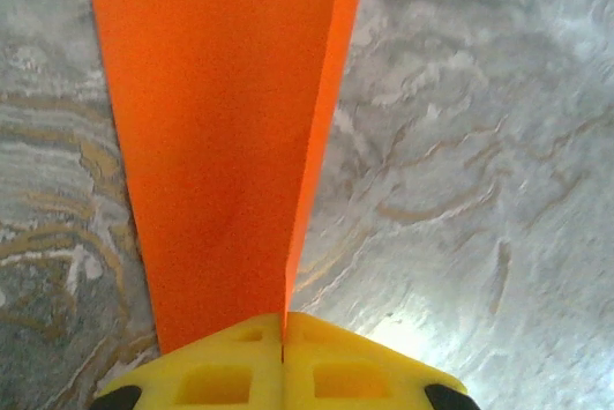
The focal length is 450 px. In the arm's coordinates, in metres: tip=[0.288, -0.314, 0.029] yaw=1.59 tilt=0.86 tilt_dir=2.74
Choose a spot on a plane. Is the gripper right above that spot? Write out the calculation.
Plane: at (223, 99)
Going straight down, the gripper lands at: (255, 337)
Error right in the picture ≈ -0.012 m
Error up in the picture ≈ 0.056 m
Picture right, in the arm's axes = (cos(yaw), sin(yaw)) = (cos(1.59), sin(1.59)) = (-0.019, 1.000)
Picture up, in the arm's axes = (-sin(yaw), cos(yaw)) = (-1.000, -0.019)
Move = error right * picture right + error up * picture up = -0.012 * (-0.019, 1.000) + 0.056 * (-1.000, -0.019) = (-0.056, -0.013) m
Target = tip + move = (0.288, -0.314) + (-0.056, -0.013) = (0.232, -0.327) m
Length of the move = sqrt((-0.056)^2 + (-0.013)^2) = 0.057 m
Lined up (within 0.02 m)? 0.057 >= 0.02, so no
